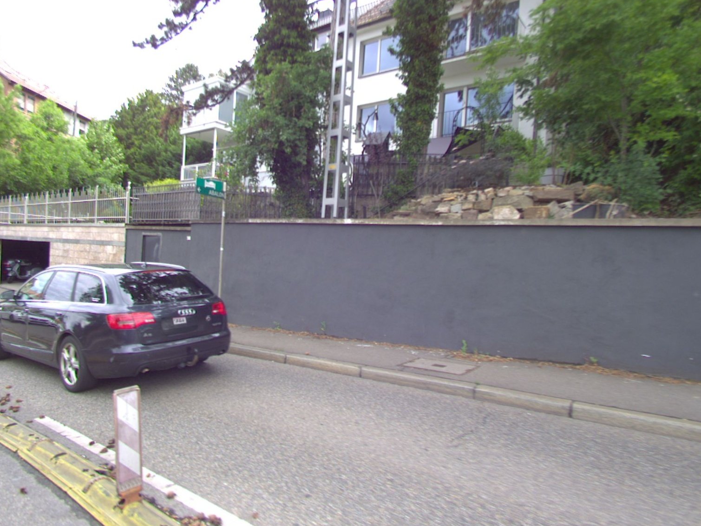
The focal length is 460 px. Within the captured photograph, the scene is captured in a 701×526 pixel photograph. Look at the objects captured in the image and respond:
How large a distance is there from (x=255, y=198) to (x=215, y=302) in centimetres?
772

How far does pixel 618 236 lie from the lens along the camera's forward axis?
565 cm

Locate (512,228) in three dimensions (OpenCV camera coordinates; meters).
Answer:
(2.11, -0.44, 6.33)

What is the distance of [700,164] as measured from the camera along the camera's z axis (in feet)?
26.3

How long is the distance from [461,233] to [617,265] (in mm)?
1875

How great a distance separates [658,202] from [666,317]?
204 centimetres

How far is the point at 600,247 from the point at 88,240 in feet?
50.0

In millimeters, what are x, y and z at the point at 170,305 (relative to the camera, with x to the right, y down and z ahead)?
(-2094, 480, 5210)

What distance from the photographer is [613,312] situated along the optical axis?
18.6 ft

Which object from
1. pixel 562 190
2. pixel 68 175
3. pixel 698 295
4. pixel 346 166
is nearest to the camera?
pixel 698 295

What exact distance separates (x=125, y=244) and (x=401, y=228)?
1024 cm

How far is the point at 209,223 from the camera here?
9.84m

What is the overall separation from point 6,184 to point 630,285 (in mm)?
33015

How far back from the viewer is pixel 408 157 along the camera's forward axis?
11.2 metres

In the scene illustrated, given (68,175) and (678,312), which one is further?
(68,175)

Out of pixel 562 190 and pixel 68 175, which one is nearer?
pixel 562 190

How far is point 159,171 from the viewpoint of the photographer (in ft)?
109

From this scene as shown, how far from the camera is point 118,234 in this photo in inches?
550

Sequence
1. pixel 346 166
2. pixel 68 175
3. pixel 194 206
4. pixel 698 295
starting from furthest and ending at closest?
1. pixel 68 175
2. pixel 194 206
3. pixel 346 166
4. pixel 698 295

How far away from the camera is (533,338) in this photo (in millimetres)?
6016

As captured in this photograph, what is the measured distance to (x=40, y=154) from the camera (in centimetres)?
3035

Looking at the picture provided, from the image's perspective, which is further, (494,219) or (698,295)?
(494,219)

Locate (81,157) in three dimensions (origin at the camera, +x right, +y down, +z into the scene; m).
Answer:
(-19.31, -7.36, 31.57)
